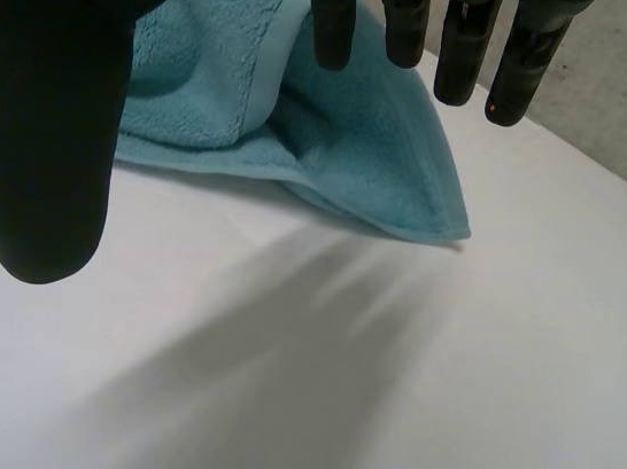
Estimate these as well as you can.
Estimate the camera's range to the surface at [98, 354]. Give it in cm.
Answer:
Roughly 19.5 centimetres.
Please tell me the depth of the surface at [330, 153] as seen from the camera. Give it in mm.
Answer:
Approximately 307 millimetres.
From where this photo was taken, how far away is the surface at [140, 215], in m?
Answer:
It's 0.246 metres away.
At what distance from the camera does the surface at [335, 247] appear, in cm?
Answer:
About 27.7 centimetres from the camera.
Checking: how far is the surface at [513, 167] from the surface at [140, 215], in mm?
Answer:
Roughly 396 millimetres in a straight line.
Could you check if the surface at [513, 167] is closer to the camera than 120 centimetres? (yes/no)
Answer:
Yes
